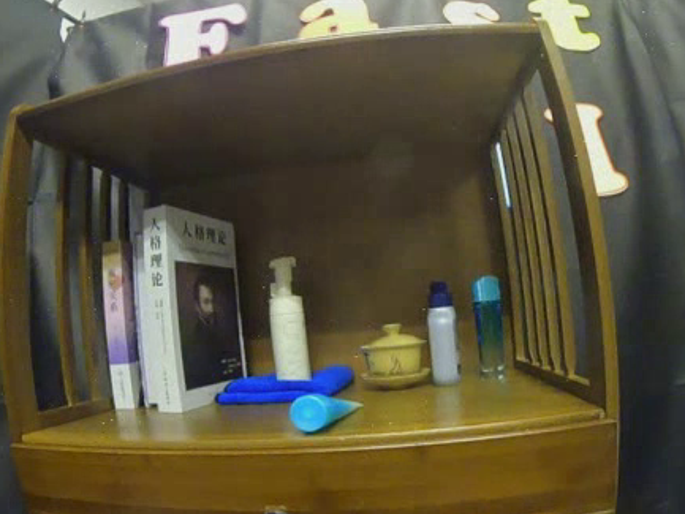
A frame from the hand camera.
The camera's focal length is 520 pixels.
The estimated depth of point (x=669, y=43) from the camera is 115.0 centimeters.
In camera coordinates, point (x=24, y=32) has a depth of 121.3 centimeters.
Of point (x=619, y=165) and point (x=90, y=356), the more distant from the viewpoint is point (x=619, y=165).
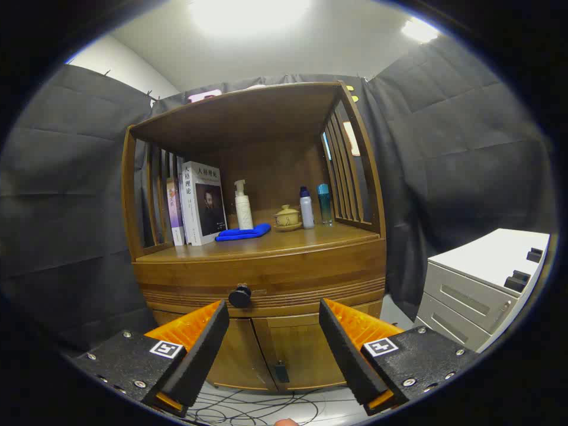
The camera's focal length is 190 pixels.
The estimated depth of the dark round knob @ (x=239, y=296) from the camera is 28.6 centimeters.
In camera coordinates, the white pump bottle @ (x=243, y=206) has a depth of 58.1 centimeters.
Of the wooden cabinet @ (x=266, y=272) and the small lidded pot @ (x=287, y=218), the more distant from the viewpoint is the small lidded pot.
